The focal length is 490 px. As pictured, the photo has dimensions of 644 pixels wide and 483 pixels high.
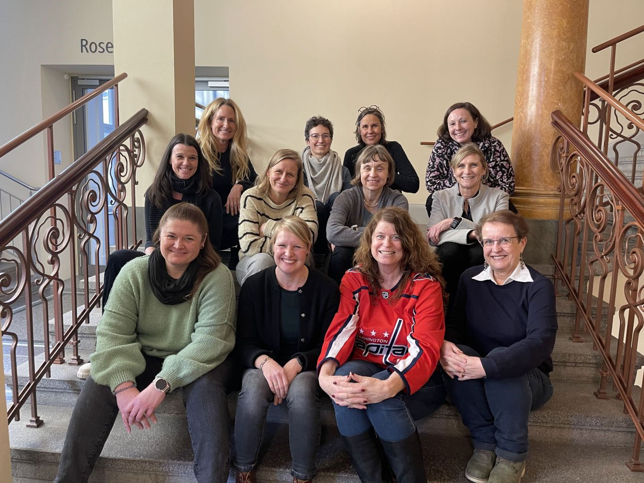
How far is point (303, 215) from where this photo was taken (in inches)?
95.7

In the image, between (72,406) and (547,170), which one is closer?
(72,406)

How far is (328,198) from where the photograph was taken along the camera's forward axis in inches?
118

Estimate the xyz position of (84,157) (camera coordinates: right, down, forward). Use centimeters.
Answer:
(-114, -40, 234)

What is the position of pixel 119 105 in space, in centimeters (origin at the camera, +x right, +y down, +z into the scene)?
(-129, -86, 310)

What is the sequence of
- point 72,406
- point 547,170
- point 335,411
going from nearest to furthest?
1. point 335,411
2. point 72,406
3. point 547,170

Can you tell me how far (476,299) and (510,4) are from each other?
442 cm

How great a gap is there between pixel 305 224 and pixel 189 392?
78 centimetres

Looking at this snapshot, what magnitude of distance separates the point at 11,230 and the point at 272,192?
1.13 m

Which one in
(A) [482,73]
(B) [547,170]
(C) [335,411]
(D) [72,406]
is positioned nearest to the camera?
(C) [335,411]

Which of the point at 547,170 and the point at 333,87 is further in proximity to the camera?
the point at 333,87

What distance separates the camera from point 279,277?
198 cm

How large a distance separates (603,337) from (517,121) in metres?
1.42

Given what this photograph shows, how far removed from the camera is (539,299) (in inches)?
72.3

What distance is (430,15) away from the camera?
17.3 feet

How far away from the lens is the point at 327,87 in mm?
5457

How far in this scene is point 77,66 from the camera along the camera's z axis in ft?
18.7

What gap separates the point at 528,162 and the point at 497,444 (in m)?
1.91

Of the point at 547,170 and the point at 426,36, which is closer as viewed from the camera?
the point at 547,170

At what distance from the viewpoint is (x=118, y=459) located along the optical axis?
1798 mm

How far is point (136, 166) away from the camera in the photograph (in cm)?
302

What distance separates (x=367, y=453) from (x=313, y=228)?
110cm

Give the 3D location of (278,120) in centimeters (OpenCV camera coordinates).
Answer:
(-49, -137, 554)
